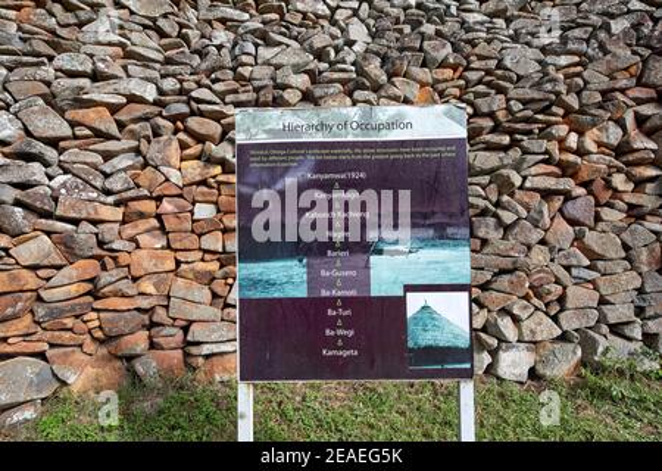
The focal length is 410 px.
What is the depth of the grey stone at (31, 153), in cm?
298.0
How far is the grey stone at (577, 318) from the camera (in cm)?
329.9
